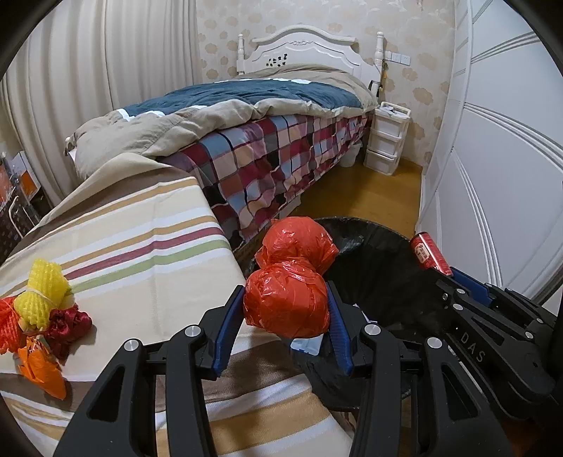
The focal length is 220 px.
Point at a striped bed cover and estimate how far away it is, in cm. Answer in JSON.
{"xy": [143, 252], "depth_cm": 17.6}
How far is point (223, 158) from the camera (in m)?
0.479
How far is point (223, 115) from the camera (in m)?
0.436
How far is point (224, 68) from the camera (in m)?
1.897
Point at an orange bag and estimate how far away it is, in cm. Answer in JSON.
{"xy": [286, 300], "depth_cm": 9.3}
